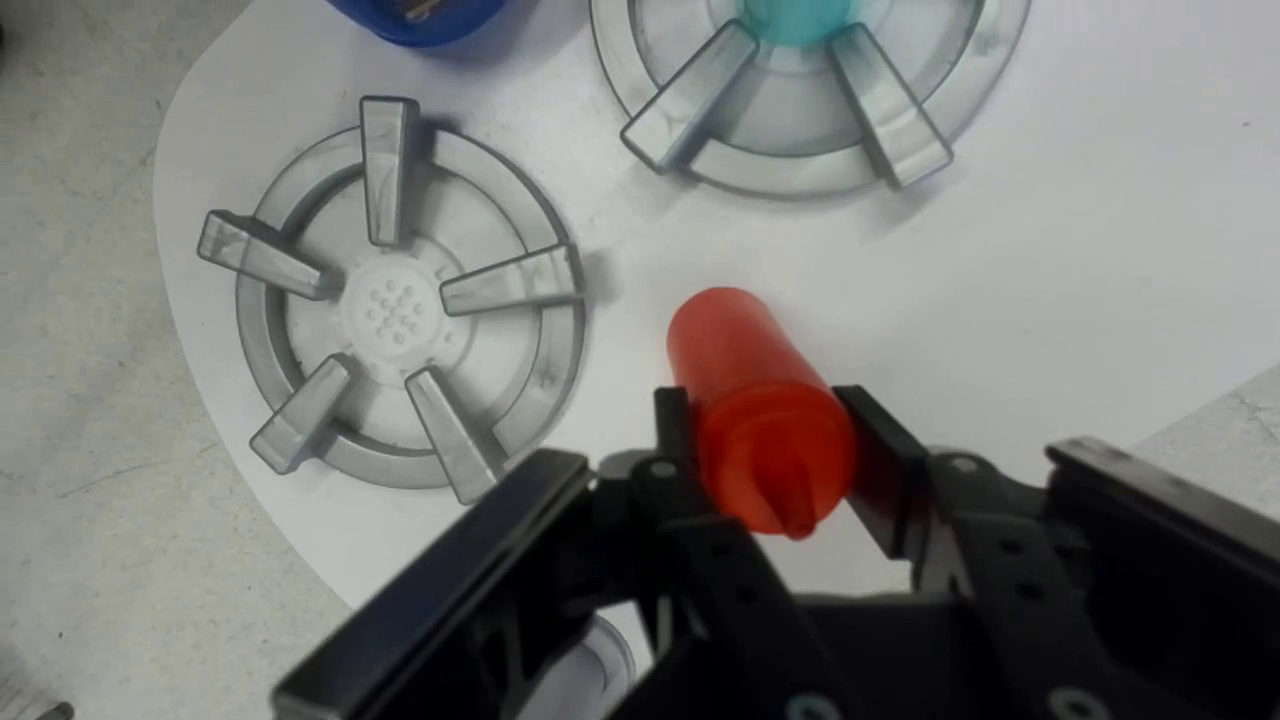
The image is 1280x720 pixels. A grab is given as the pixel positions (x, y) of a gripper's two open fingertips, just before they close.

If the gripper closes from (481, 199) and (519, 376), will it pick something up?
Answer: Yes

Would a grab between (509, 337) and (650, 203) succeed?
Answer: No

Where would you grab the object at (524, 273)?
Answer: [[509, 223], [527, 340]]

